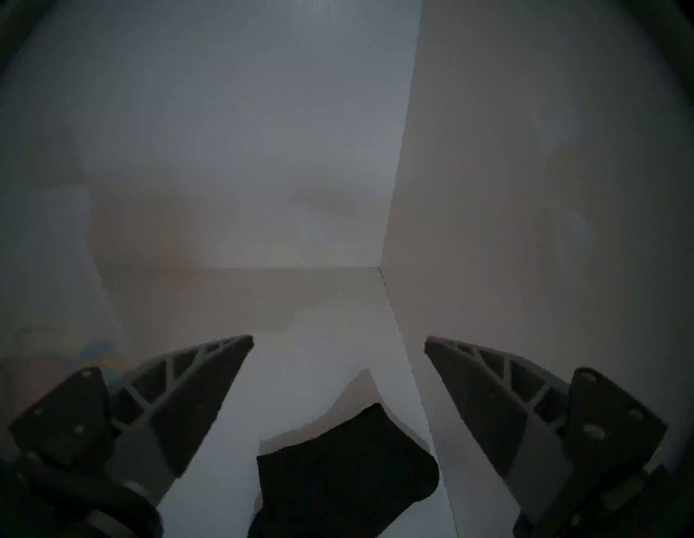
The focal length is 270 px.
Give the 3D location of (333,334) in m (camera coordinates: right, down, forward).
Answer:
(-0.013, 0.099, 0.374)

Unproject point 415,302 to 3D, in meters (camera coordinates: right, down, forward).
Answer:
(0.094, 0.048, 0.337)

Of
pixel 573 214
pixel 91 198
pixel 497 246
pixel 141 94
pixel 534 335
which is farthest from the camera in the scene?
pixel 91 198

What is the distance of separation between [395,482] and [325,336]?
195mm

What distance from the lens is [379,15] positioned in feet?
0.85

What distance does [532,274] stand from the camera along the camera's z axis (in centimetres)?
15.8

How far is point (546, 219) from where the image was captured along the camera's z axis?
0.14 metres

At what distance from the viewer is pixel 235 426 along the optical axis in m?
0.27

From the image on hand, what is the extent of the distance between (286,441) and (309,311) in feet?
0.60

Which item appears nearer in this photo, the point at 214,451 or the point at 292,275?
the point at 214,451

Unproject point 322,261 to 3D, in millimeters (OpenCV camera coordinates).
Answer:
(-37, -7, 475)

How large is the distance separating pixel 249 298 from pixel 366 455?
27.7 cm

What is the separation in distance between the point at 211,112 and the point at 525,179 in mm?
354

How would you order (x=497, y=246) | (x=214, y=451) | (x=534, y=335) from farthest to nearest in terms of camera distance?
(x=214, y=451)
(x=497, y=246)
(x=534, y=335)

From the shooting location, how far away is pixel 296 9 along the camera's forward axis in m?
0.25

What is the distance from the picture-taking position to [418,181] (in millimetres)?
317

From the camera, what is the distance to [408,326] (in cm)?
36.1

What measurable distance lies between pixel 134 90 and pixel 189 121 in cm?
8.4

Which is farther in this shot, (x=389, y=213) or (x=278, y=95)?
(x=389, y=213)

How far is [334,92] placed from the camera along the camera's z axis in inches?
12.34

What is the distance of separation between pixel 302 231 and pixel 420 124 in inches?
9.27

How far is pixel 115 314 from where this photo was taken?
0.36 m
